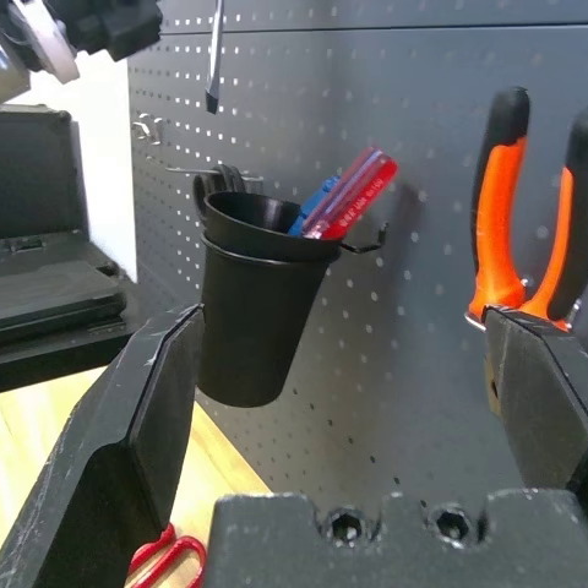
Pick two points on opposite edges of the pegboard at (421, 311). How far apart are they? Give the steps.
True size ≈ 28.7 cm
Endpoints: (416, 30), (426, 500)
Size in the image = sqrt((426 - 416)^2 + (500 - 30)^2) = 470 px
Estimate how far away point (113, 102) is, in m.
1.13
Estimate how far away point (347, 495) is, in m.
0.39
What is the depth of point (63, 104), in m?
1.45
